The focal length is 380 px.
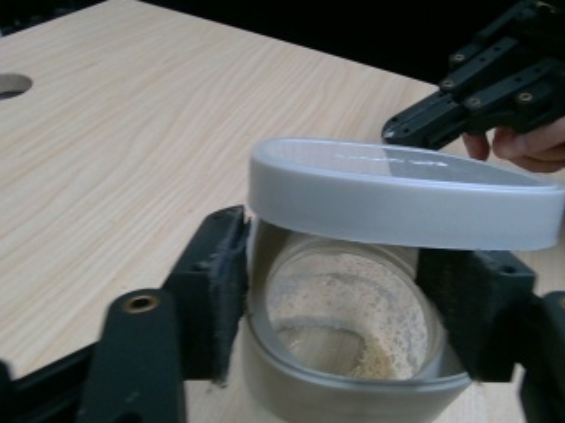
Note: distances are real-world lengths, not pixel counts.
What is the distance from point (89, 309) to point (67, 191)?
3.95 inches

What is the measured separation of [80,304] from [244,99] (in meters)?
0.235

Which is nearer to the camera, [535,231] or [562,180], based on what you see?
[535,231]

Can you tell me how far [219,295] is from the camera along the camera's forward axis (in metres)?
0.075

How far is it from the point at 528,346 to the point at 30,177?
0.311 m

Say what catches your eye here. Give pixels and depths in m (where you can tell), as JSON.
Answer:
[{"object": "glass", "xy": [341, 309]}, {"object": "lid", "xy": [403, 189], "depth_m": 0.068}]

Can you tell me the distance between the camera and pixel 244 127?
33.8 centimetres

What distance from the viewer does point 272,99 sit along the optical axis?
373mm

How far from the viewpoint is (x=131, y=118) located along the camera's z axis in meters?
0.336

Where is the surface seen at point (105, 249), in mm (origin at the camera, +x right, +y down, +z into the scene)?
(-108, 23, 239)

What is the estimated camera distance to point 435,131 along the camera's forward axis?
0.625ft

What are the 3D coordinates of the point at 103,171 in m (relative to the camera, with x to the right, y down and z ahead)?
(-0.131, -0.029, 0.287)

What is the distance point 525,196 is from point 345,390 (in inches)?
2.06

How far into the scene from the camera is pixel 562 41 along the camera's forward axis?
0.583 ft

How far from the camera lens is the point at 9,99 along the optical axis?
343 millimetres

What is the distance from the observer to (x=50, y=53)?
406mm

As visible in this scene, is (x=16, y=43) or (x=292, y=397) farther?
(x=16, y=43)

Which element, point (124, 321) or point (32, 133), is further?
point (32, 133)
